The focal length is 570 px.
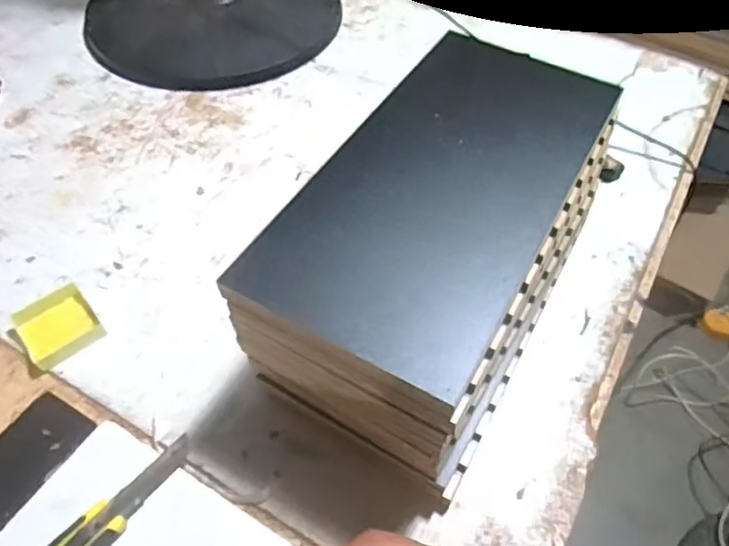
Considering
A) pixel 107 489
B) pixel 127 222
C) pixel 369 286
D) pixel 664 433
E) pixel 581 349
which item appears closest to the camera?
pixel 369 286

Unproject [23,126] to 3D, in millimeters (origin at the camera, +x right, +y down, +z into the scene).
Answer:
(-427, -185, 755)

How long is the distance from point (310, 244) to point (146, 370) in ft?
0.793

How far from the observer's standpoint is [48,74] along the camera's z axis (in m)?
0.823

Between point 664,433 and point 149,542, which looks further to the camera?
point 664,433

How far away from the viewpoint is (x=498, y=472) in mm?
489

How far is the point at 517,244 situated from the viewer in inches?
16.42

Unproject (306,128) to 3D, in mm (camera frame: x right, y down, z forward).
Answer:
(-74, -185, 742)

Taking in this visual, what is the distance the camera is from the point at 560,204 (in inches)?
17.00

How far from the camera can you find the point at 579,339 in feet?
1.831

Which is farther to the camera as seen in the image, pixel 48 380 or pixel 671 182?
pixel 671 182

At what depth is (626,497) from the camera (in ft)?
4.451

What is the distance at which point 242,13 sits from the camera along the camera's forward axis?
0.848 meters

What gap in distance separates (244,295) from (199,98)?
0.468 m

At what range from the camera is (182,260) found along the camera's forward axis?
0.632 metres

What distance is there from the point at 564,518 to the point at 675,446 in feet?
3.355

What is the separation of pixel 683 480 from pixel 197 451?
1185 millimetres

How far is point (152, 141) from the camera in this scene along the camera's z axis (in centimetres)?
73.7

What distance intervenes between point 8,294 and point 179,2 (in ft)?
1.553

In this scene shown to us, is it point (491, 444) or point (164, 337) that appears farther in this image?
point (164, 337)

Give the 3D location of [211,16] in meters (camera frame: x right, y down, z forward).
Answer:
(-0.215, -0.364, 0.833)

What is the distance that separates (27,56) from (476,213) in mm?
753

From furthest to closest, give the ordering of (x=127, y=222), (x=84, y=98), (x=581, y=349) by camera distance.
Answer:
(x=84, y=98), (x=127, y=222), (x=581, y=349)
